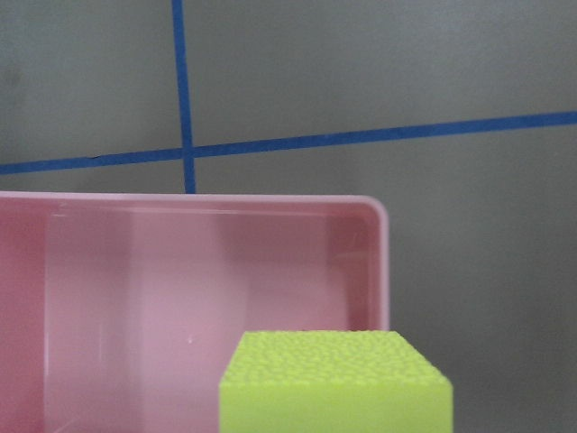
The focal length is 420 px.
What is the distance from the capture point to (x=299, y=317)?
13.76 inches

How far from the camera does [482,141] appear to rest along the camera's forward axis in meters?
0.33

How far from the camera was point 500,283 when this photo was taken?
0.32 metres

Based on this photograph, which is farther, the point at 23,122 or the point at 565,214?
the point at 23,122

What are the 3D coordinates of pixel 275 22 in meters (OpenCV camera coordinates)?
(-0.011, -0.166, 0.358)

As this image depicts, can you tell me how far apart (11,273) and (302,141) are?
0.28 meters

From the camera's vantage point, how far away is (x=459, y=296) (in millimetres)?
329

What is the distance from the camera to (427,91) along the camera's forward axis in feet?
1.09

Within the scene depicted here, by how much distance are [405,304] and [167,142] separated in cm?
25.1

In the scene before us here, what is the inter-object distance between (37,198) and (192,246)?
12.6 centimetres

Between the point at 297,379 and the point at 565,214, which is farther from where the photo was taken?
the point at 565,214

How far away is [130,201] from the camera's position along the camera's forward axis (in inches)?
11.65

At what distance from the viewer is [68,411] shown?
39.3 cm

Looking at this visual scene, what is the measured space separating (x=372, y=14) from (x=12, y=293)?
393 millimetres

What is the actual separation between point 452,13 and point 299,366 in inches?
12.72

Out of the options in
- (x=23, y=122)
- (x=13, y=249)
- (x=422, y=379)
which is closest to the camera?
(x=422, y=379)

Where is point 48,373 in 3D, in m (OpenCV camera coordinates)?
(-0.231, 0.152, 0.398)

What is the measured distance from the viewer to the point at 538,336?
0.32m

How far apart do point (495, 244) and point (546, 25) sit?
171mm

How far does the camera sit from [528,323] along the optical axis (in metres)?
0.32

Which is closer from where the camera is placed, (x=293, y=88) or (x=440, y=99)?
(x=440, y=99)

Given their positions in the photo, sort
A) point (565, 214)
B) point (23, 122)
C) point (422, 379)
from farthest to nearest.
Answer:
point (23, 122)
point (565, 214)
point (422, 379)

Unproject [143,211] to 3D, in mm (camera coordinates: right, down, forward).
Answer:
(-132, -3, 378)
